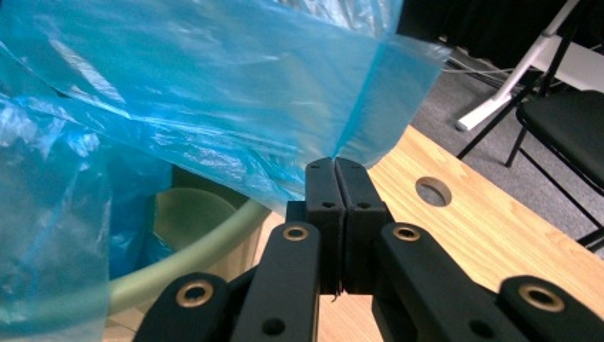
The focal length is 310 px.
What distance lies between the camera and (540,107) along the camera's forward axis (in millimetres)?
893

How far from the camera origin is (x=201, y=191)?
1.190 ft

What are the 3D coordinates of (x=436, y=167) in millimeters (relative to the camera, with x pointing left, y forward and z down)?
(-193, 442, -5)

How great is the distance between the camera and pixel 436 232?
1.216 feet

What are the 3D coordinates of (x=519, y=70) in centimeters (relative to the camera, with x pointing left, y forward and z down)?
(-105.1, 148.2, -48.4)

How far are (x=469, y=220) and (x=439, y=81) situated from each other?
5.145 ft

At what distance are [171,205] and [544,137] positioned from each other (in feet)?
3.186

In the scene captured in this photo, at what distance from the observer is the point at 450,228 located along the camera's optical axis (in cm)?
37.7

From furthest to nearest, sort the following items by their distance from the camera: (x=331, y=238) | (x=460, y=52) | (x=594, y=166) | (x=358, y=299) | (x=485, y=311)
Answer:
(x=460, y=52), (x=594, y=166), (x=358, y=299), (x=331, y=238), (x=485, y=311)

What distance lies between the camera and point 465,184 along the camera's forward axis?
428 millimetres

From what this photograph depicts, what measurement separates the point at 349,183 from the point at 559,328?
0.181 feet

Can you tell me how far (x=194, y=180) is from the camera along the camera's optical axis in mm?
358

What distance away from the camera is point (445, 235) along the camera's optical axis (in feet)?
1.211

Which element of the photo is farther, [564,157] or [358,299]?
[564,157]

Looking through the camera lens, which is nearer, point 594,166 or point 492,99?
point 594,166

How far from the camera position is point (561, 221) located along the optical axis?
1196 mm

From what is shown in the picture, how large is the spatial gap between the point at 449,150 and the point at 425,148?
103.1 centimetres
